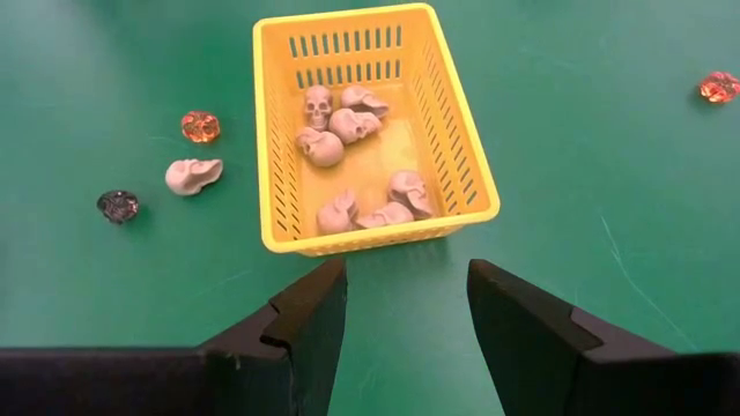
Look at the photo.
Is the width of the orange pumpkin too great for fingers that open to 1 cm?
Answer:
yes
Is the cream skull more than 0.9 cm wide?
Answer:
yes
